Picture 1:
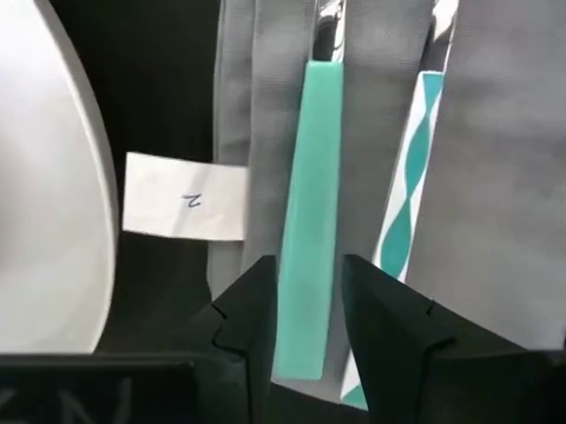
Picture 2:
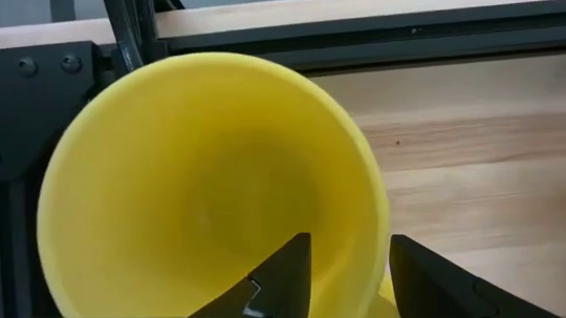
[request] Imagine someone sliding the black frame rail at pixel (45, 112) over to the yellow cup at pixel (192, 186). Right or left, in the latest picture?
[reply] right
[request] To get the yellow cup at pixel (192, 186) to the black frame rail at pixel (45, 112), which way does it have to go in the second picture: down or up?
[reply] up
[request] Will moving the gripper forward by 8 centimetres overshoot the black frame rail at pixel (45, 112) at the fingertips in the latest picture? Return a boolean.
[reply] true
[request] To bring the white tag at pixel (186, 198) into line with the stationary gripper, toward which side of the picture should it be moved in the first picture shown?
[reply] right
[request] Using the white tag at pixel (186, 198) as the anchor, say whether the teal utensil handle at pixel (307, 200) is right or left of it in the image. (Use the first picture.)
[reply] right
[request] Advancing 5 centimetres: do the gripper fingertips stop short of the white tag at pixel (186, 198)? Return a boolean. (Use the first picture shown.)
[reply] false
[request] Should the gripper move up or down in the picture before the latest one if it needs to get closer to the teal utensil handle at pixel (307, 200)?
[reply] up
